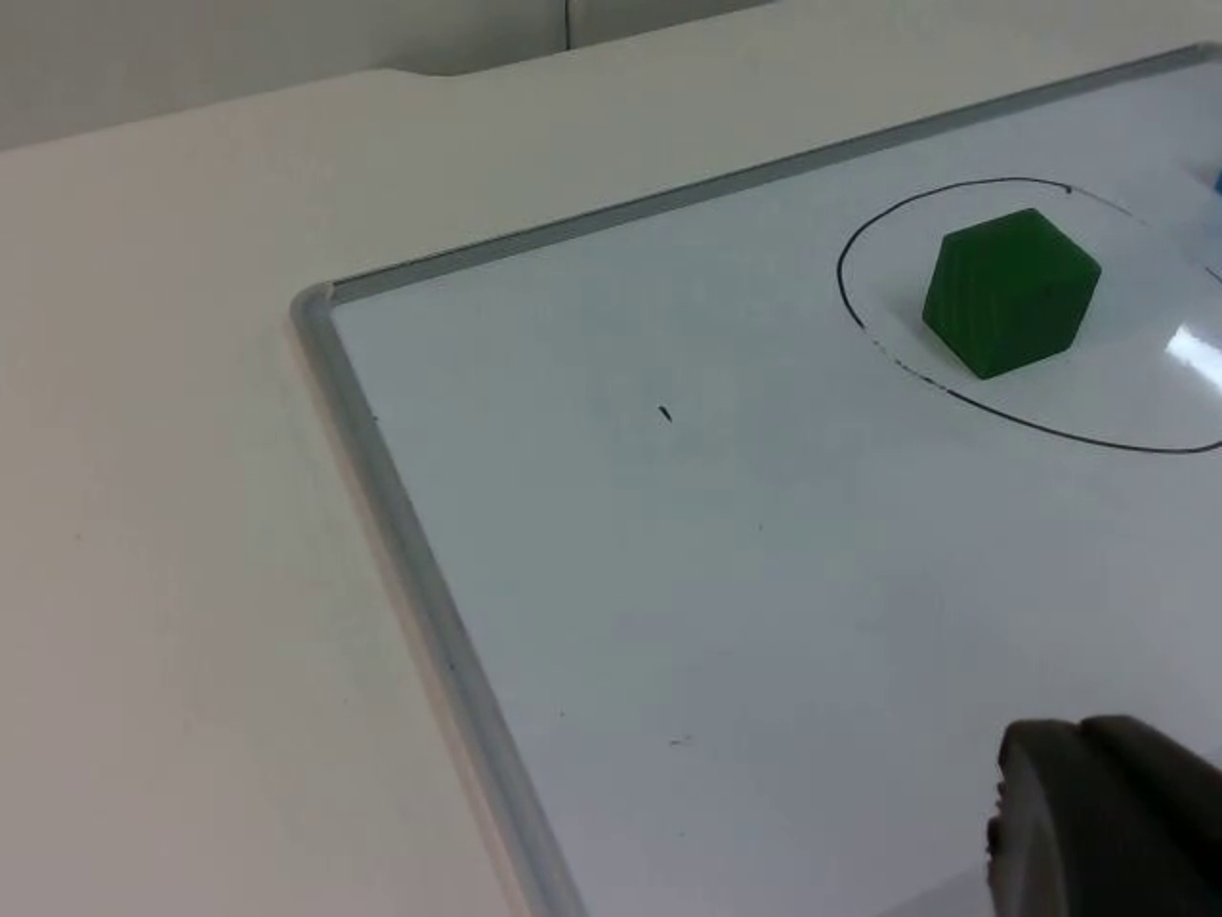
Down or up: in the picture, where is the board seen at 749,568 compared with the circle seen at 1135,386?
A: down
B: up
A
The green cube seen at 1012,287 needs to end up where the circle seen at 1135,386 is; how far left/right, up/down and forward/back should it go by the camera's axes?
A: right 66 mm, up 40 mm, forward 34 mm
B: left 66 mm, up 40 mm, forward 34 mm
C: right 66 mm, down 40 mm, forward 34 mm
D: left 66 mm, down 40 mm, forward 34 mm
C
Is the green cube seen at 1012,287 too wide to fit in a gripper that opens to 100 mm?
A: Yes
B: No
B
Horizontally in the photo, is the path from the board seen at 749,568 to the green cube seen at 1012,287 to the right or to the left?
A: right
B: left
A
